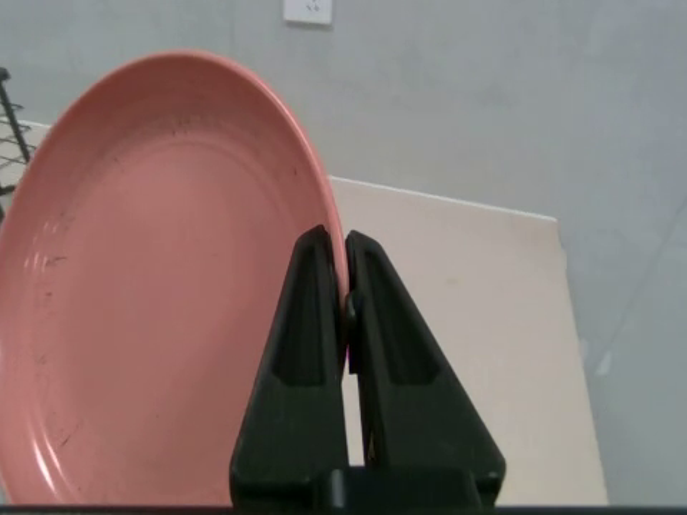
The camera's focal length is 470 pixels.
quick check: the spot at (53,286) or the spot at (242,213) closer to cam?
spot at (242,213)
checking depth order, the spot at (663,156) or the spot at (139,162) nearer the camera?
spot at (139,162)
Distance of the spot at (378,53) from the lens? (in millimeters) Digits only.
743
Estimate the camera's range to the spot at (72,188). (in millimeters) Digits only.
181
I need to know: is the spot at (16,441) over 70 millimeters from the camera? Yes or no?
yes
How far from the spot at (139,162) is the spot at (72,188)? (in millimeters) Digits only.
34
